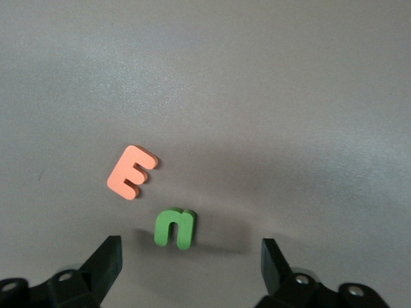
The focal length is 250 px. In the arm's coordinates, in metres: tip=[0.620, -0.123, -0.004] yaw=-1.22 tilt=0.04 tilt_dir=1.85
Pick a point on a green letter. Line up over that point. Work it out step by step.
Green letter: pixel (185, 231)
Where the gripper would land: (192, 250)
Error right in the image ≈ -0.003 m
Error up in the image ≈ 0.016 m
Image right, in the arm's axes = (cos(yaw), sin(yaw)) = (cos(-1.22), sin(-1.22)) = (0.344, -0.939)
Image up, in the arm's axes = (-sin(yaw), cos(yaw)) = (0.939, 0.344)
Move = error right × image right + error up × image up = -0.003 × (0.344, -0.939) + 0.016 × (0.939, 0.344) = (0.014, 0.008) m
Goal = tip + move = (0.620, -0.123) + (0.014, 0.008) = (0.634, -0.115) m
Length of the move = √(0.014² + 0.008²) = 0.016 m
Already lined up (within 0.02 m)? 0.016 < 0.02, so yes
